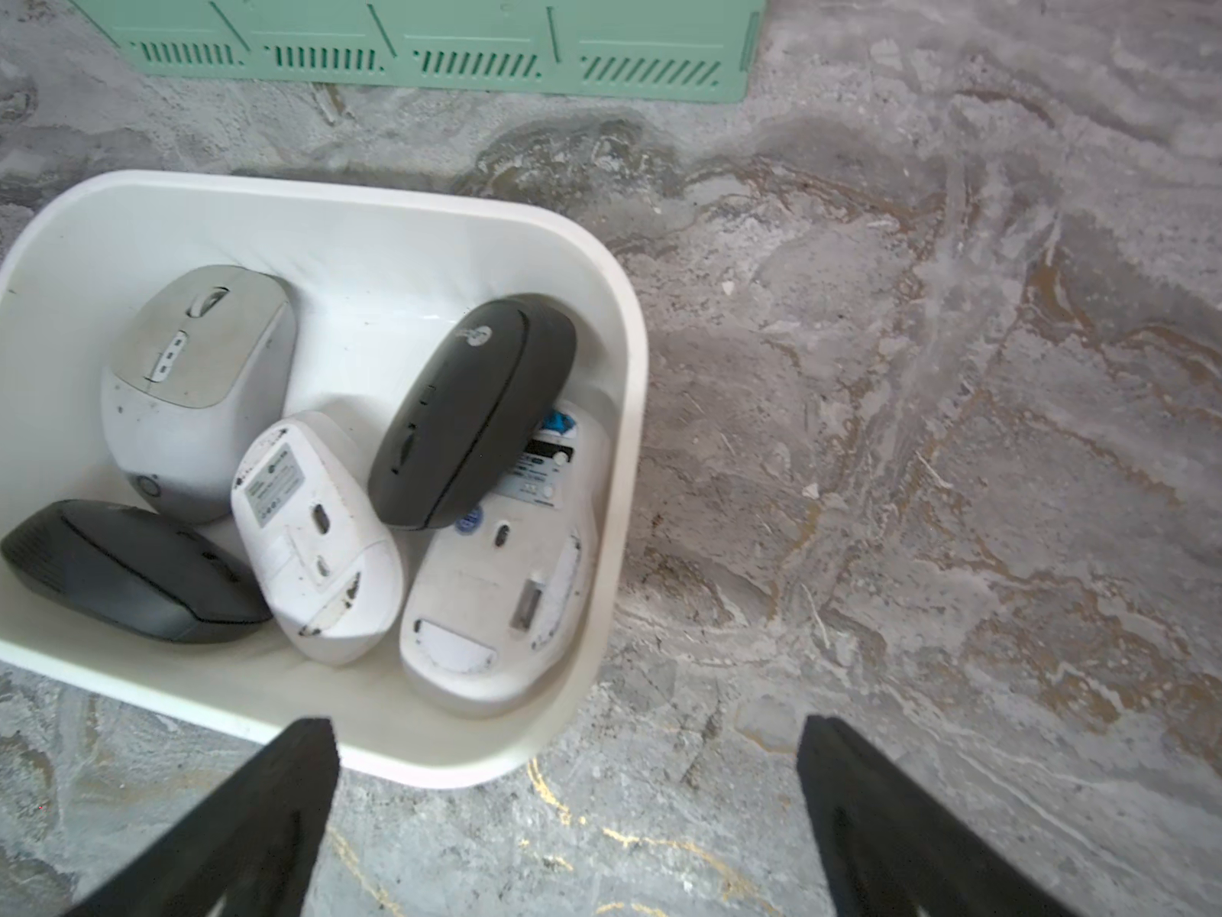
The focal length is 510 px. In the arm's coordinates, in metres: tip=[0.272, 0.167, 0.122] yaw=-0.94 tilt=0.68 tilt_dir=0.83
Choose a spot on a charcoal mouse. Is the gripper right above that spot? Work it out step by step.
Charcoal mouse: at (129, 571)
Spot straight below the gripper: (600, 687)
Error right in the image: about -0.162 m
Error up in the image: about 0.027 m
Image right, in the arm's axes = (cos(yaw), sin(yaw)) = (cos(-0.94), sin(-0.94)) = (0.590, -0.808)
Image up, in the arm's axes = (-sin(yaw), cos(yaw)) = (0.808, 0.590)
Move = error right * image right + error up * image up = -0.162 * (0.590, -0.808) + 0.027 * (0.808, 0.590) = (-0.074, 0.147) m
Goal = tip + move = (0.272, 0.167) + (-0.074, 0.147) = (0.198, 0.314) m
Length of the move = sqrt((-0.074)^2 + 0.147^2) = 0.165 m
Lined up (within 0.02 m)? 0.165 >= 0.02, so no
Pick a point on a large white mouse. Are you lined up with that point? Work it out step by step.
Large white mouse: at (503, 586)
Spot straight below the gripper: (600, 687)
Error right in the image: about -0.036 m
Error up in the image: about 0.024 m
Image right, in the arm's axes = (cos(yaw), sin(yaw)) = (cos(-0.94), sin(-0.94)) = (0.590, -0.808)
Image up, in the arm's axes = (-sin(yaw), cos(yaw)) = (0.808, 0.590)
Move = error right * image right + error up * image up = -0.036 * (0.590, -0.808) + 0.024 * (0.808, 0.590) = (-0.002, 0.043) m
Goal = tip + move = (0.272, 0.167) + (-0.002, 0.043) = (0.270, 0.210) m
Length of the move = sqrt((-0.002)^2 + 0.043^2) = 0.043 m
Lined up (within 0.02 m)? 0.043 >= 0.02, so no
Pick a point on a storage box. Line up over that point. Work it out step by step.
Storage box: at (583, 261)
Spot straight below the gripper: (600, 687)
Error right in the image: about -0.005 m
Error up in the image: about 0.120 m
Image right, in the arm's axes = (cos(yaw), sin(yaw)) = (cos(-0.94), sin(-0.94)) = (0.590, -0.808)
Image up, in the arm's axes = (-sin(yaw), cos(yaw)) = (0.808, 0.590)
Move = error right * image right + error up * image up = -0.005 * (0.590, -0.808) + 0.120 * (0.808, 0.590) = (0.094, 0.075) m
Goal = tip + move = (0.272, 0.167) + (0.094, 0.075) = (0.366, 0.242) m
Length of the move = sqrt(0.094^2 + 0.075^2) = 0.120 m
Lined up to begin with (within 0.02 m)? 0.120 >= 0.02, so no
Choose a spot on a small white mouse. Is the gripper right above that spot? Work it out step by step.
Small white mouse: at (316, 540)
Spot straight below the gripper: (600, 687)
Error right in the image: about -0.110 m
Error up in the image: about 0.038 m
Image right, in the arm's axes = (cos(yaw), sin(yaw)) = (cos(-0.94), sin(-0.94)) = (0.590, -0.808)
Image up, in the arm's axes = (-sin(yaw), cos(yaw)) = (0.808, 0.590)
Move = error right * image right + error up * image up = -0.110 * (0.590, -0.808) + 0.038 * (0.808, 0.590) = (-0.034, 0.111) m
Goal = tip + move = (0.272, 0.167) + (-0.034, 0.111) = (0.238, 0.278) m
Length of the move = sqrt((-0.034)^2 + 0.111^2) = 0.116 m
Lined up (within 0.02 m)? 0.116 >= 0.02, so no
